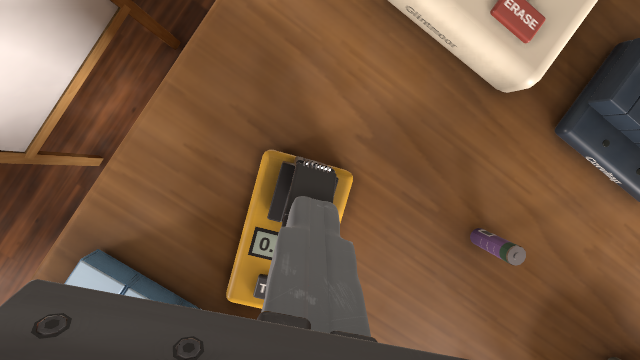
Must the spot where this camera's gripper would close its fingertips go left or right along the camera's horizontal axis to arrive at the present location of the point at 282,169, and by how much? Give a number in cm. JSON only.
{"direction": "left", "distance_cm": 2.1}

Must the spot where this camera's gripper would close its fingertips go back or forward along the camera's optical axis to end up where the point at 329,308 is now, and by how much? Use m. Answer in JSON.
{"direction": "back", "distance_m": 0.064}

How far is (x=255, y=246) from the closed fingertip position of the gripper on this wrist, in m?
0.106

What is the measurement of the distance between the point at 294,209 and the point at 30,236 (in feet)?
3.886

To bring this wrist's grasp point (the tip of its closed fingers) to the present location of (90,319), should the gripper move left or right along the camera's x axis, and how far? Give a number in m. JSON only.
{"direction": "left", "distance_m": 0.033}

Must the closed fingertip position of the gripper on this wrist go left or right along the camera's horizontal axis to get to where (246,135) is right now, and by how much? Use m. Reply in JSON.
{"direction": "left", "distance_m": 0.053}

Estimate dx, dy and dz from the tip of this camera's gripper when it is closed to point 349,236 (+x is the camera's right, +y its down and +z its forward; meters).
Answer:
(0.028, 0.029, 0.120)

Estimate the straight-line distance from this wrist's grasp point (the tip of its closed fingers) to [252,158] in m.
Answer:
0.120

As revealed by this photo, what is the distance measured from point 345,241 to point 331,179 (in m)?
0.069

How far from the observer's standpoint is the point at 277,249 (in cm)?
10.6

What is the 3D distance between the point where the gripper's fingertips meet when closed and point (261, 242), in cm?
10.4

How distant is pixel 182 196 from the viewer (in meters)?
0.255

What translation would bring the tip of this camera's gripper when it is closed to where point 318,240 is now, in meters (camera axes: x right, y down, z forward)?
(0.003, 0.004, -0.035)

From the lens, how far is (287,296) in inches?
3.43

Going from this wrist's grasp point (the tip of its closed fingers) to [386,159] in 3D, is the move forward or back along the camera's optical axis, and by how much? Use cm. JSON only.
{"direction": "forward", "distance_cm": 11.5}

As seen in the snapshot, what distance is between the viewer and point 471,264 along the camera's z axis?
284 mm

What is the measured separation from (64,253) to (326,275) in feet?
0.819

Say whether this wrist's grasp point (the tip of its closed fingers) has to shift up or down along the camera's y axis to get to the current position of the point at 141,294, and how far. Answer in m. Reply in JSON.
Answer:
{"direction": "down", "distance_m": 0.065}

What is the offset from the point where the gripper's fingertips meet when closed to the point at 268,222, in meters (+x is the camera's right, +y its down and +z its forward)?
(-0.034, 0.014, 0.092)

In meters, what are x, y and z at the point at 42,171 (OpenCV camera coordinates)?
(-0.792, -0.024, 0.946)
